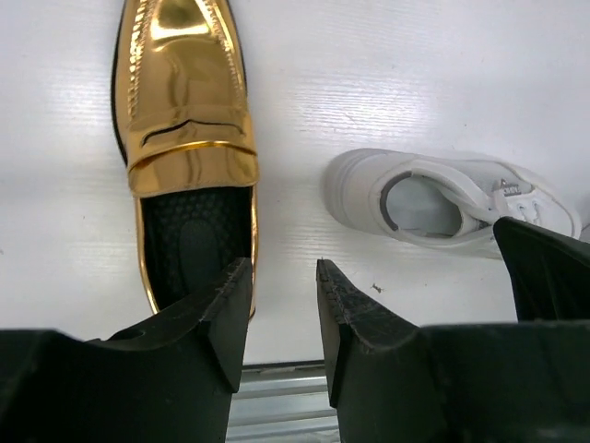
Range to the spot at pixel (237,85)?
Roughly 9.5 inches.
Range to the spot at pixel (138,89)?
Roughly 9.1 inches.
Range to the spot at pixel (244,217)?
Roughly 10.8 inches.
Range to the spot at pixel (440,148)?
Roughly 12.9 inches.
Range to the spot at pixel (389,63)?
Roughly 11.9 inches.
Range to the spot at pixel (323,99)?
Roughly 11.7 inches.
